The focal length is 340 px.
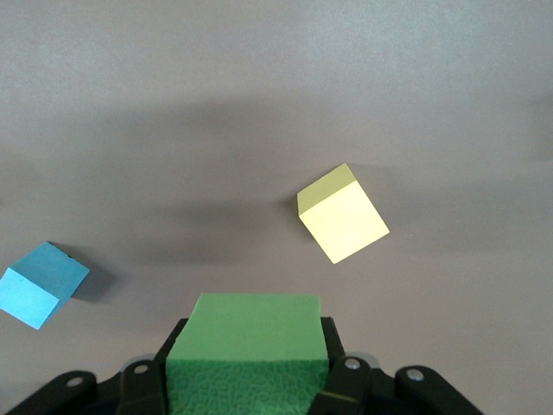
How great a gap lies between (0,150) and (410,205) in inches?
17.59

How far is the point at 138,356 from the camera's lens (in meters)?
0.460

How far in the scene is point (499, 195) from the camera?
1.127ft

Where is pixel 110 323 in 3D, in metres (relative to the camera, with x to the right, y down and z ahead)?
(-0.224, 0.153, 0.442)

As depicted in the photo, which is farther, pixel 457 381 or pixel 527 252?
pixel 457 381

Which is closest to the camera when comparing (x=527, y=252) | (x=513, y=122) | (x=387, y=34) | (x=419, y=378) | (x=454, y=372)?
(x=419, y=378)

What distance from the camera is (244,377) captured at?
0.112 m

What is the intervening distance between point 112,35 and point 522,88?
0.383 meters

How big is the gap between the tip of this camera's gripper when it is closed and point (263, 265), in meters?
0.229

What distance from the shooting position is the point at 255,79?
0.317 m

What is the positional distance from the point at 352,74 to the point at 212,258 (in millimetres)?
249

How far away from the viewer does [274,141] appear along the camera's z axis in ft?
1.108

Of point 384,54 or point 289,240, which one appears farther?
point 289,240

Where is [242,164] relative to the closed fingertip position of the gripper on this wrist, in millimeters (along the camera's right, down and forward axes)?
(-27, -106, 185)

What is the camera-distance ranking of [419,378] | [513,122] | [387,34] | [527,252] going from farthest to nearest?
[527,252] > [513,122] > [387,34] > [419,378]

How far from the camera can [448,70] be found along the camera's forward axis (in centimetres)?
30.3

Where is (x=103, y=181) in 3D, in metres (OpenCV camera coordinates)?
(-0.193, -0.030, 0.366)

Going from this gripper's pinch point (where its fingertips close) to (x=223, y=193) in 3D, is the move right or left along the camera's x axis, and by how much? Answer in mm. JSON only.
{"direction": "left", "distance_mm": 49}

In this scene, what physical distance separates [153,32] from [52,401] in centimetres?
30.9

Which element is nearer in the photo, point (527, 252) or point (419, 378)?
point (419, 378)

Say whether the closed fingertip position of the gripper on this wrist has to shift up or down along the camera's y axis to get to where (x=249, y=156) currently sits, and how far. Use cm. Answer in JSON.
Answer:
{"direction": "up", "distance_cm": 11.3}

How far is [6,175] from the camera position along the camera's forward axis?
371mm

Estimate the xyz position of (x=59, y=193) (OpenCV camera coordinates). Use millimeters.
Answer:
(-248, -18, 375)

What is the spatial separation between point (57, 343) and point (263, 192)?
372mm

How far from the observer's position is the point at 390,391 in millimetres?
106

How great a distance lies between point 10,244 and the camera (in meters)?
0.405

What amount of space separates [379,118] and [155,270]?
0.307 meters
